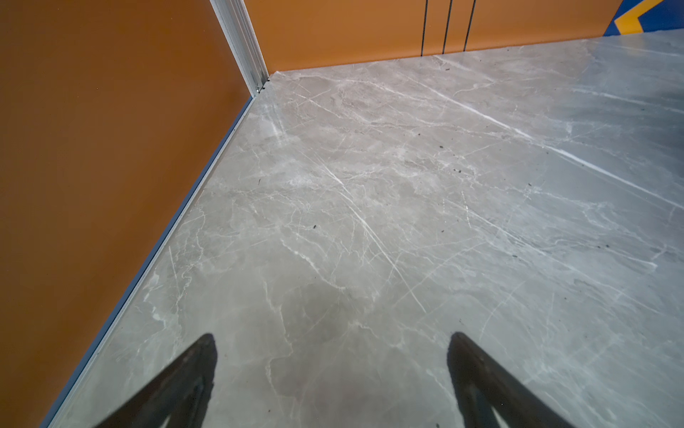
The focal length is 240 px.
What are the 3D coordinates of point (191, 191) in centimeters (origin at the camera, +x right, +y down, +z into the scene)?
(-22.7, -2.7, 37.8)

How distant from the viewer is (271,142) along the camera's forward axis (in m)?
0.345

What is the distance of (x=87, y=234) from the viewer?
9.85 inches

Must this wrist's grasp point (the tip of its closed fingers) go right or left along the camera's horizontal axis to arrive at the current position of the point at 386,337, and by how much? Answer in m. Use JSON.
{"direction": "right", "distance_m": 0.039}

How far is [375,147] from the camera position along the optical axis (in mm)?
301

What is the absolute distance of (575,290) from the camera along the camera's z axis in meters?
0.173

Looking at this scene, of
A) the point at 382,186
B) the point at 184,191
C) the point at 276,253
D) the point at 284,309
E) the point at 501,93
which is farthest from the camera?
the point at 184,191

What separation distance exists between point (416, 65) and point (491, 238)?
31.5cm

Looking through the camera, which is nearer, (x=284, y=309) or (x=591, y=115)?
(x=284, y=309)

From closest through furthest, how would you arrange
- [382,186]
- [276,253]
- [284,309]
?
1. [284,309]
2. [276,253]
3. [382,186]

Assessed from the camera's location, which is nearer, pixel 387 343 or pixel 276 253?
pixel 387 343

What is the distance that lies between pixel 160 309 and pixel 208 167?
9.81 inches

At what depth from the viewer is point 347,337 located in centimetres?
18.1

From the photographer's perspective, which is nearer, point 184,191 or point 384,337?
point 384,337

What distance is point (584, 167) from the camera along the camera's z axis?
0.760ft

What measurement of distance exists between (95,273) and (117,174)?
0.103m

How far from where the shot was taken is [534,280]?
18.1cm

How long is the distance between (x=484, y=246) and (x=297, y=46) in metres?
0.471

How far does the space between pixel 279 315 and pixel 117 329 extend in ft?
0.509

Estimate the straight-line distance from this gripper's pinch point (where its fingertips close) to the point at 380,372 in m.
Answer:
0.094

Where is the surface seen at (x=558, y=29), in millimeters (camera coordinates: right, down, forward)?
(363, -274, 389)

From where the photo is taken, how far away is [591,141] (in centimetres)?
24.7

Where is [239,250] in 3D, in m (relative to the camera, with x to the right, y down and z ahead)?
(-0.098, 0.039, 0.245)

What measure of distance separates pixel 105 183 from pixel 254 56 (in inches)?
13.91

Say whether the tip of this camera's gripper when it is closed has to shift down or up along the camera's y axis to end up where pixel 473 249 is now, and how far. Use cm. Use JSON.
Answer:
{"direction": "up", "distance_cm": 1.9}

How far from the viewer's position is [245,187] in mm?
299

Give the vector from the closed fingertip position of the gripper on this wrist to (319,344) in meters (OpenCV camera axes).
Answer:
(-0.011, 0.044, 0.087)
